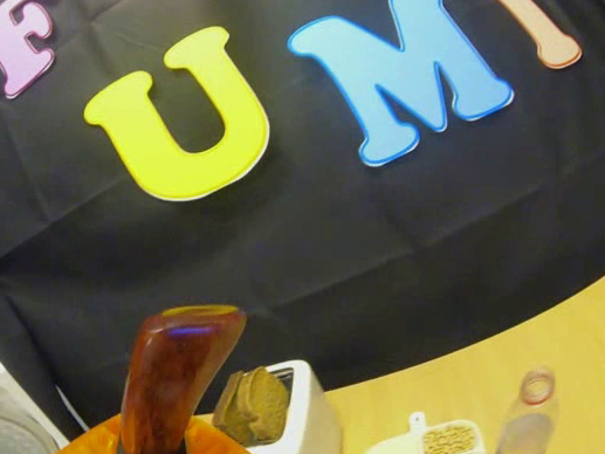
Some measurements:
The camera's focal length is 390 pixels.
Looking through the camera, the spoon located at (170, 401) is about 81 mm away.
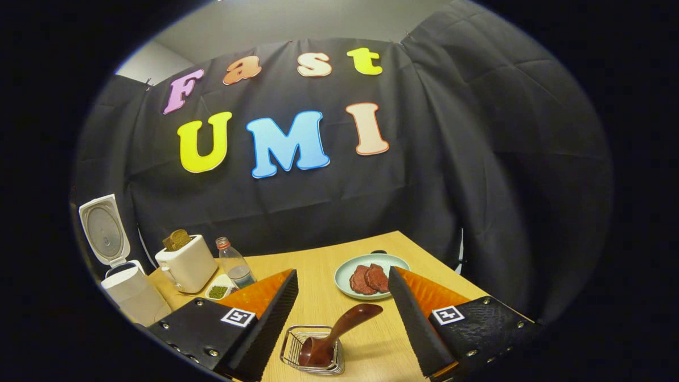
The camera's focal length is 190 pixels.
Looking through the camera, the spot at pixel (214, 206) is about 743 mm away.
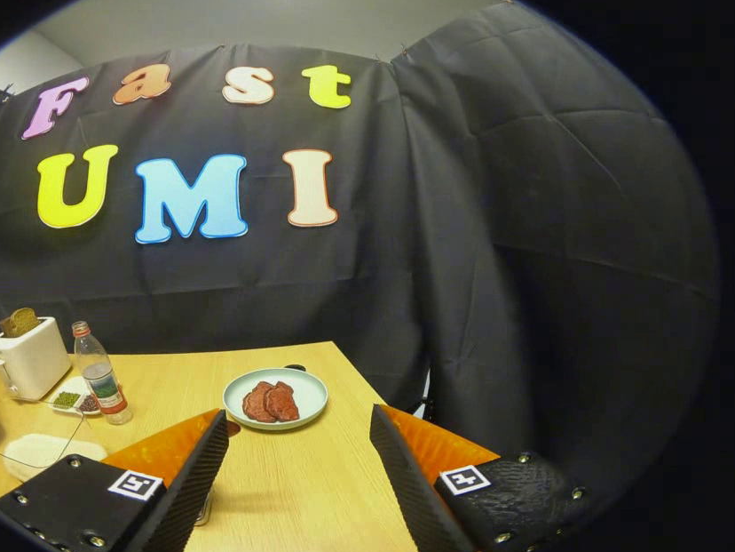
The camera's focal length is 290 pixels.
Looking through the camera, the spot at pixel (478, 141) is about 737 mm away.
